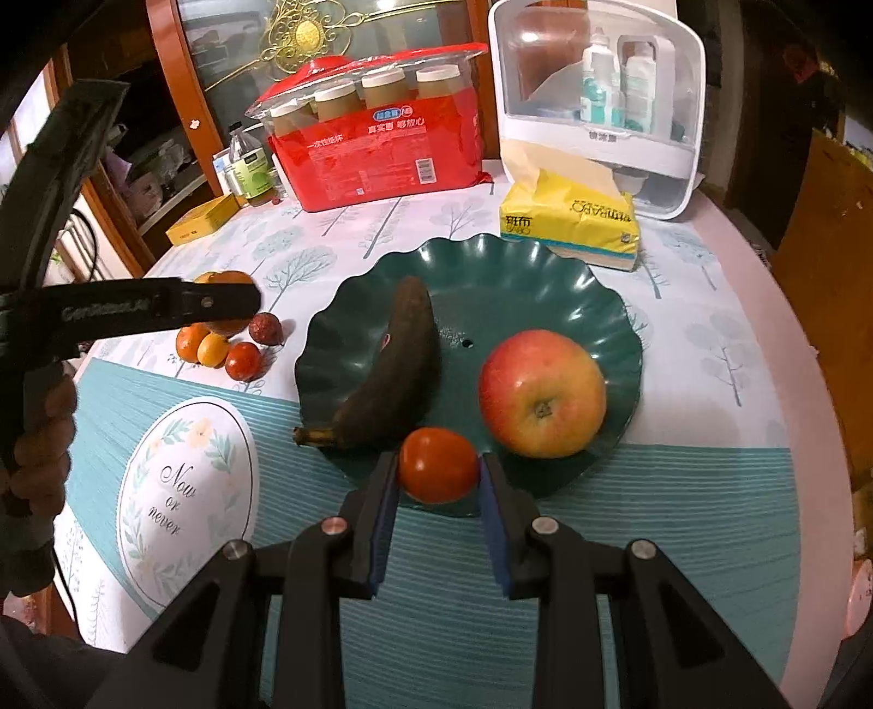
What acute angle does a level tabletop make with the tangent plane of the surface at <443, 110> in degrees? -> 85
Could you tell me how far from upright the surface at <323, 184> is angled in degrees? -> 8
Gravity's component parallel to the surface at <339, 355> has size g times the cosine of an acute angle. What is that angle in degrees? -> 65
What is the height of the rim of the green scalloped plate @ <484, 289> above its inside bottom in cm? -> 2.0
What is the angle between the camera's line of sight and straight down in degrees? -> 40
